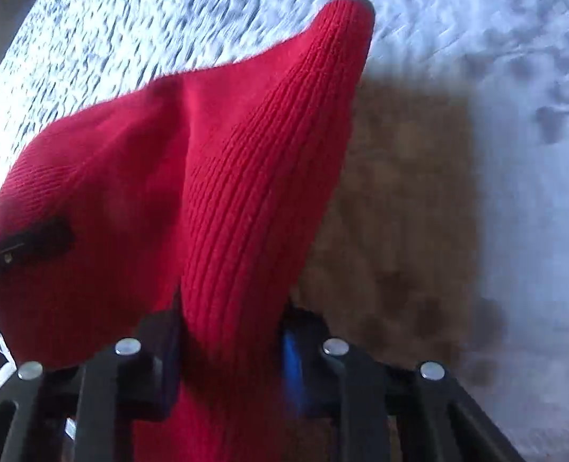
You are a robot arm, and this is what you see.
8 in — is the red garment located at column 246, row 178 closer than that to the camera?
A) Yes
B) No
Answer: A
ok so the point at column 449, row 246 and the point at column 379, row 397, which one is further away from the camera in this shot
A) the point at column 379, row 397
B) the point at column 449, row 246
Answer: B
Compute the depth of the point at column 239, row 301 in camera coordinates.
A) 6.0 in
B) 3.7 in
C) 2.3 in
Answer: B
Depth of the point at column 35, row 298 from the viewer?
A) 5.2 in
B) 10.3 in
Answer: A
